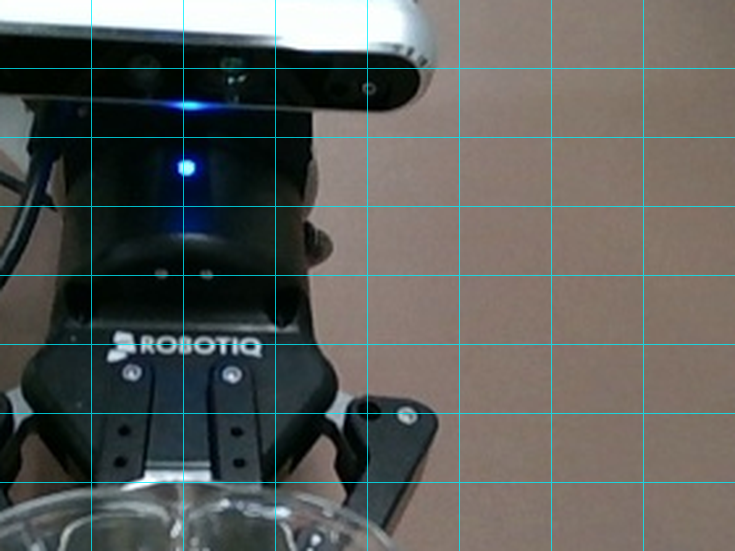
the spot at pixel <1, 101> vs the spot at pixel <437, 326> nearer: the spot at pixel <1, 101>
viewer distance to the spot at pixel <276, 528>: 15.0 cm
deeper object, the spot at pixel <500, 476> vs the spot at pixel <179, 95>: the spot at pixel <500, 476>
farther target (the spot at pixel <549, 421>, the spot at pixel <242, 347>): the spot at pixel <549, 421>
